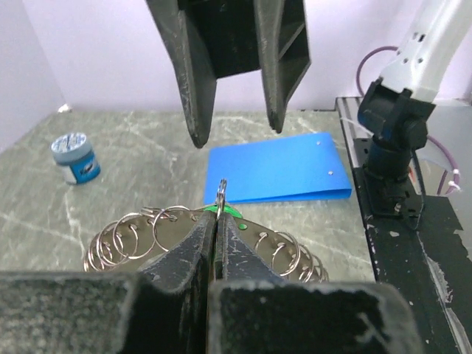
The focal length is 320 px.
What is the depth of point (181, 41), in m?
0.159
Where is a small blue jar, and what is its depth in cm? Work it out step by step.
Pixel: (71, 147)
Edges: (64, 135), (87, 181)
Apparent span = √((87 - 64)² + (181 - 135)²) = 51 px
True span ≈ 8.9 cm
Depth = focal length × true span / apparent span = 320 × 8.9 / 51 = 55.8 cm
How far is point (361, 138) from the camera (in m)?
0.612
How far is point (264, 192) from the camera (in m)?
0.499
